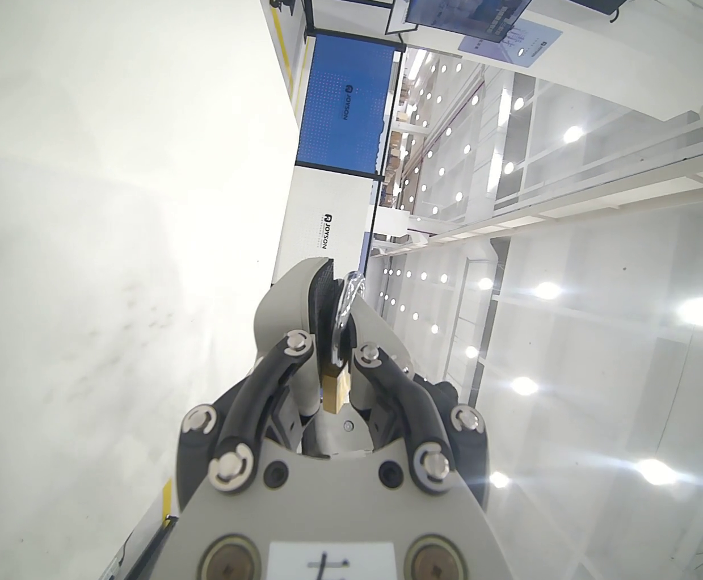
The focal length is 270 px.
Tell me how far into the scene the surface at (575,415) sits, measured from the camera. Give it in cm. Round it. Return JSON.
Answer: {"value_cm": 389}
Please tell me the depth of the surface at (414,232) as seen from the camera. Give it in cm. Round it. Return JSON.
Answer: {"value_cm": 641}
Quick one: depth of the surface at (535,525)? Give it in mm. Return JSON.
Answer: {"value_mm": 4038}
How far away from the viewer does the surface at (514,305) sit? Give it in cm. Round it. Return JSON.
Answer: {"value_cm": 493}
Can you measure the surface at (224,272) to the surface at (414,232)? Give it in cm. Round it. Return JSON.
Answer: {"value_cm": 641}
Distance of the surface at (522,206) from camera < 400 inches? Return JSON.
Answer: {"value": true}
